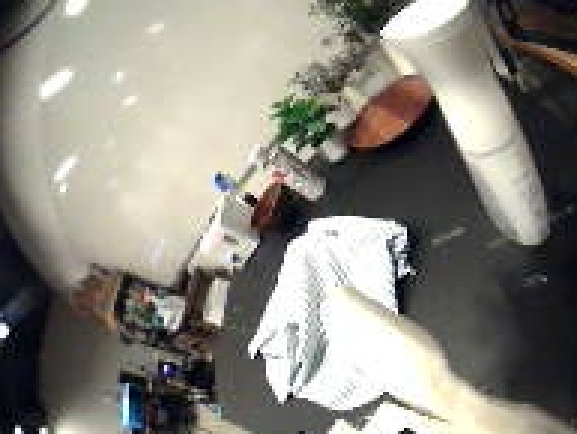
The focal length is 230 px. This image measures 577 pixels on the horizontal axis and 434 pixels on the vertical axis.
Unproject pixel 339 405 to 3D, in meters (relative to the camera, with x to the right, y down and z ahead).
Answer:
(0.060, 0.288, 0.273)

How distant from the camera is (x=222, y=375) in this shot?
0.70 metres

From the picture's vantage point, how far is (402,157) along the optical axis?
1.408 feet

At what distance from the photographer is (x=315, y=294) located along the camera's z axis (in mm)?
409

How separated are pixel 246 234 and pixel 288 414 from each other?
61.1 cm

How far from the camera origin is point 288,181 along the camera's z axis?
62.2cm

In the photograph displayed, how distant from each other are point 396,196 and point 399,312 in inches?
8.62

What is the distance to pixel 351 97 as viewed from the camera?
602 millimetres

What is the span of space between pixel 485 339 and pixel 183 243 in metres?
1.71

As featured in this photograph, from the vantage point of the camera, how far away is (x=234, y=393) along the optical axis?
0.58 meters

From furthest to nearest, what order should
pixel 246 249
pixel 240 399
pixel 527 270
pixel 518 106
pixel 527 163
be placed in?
pixel 246 249
pixel 240 399
pixel 518 106
pixel 527 270
pixel 527 163

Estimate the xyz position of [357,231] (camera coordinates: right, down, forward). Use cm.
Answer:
(12.2, 2.6, 39.4)

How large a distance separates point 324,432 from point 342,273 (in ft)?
0.92

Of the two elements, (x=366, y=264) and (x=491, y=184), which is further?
(x=366, y=264)

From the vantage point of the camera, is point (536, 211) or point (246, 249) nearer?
point (536, 211)

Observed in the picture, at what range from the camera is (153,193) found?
1.24 m

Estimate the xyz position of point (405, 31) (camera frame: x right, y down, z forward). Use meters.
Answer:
(0.052, -0.099, 0.087)

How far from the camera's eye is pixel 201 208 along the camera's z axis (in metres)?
1.28

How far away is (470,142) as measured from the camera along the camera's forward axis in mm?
124

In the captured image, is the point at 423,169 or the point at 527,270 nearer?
the point at 527,270

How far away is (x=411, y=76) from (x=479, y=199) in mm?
424

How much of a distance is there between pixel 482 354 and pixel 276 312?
473 mm

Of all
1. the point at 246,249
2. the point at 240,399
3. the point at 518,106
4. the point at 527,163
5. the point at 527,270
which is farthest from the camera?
the point at 246,249
